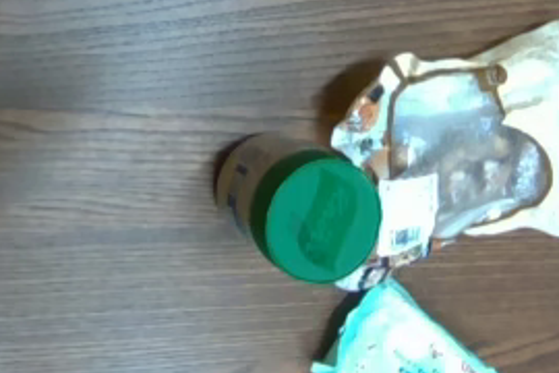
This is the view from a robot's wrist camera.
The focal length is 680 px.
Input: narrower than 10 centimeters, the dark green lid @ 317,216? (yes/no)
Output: yes
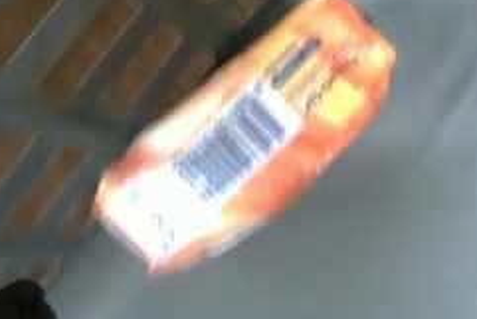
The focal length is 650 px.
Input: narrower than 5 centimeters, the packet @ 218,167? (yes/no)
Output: yes
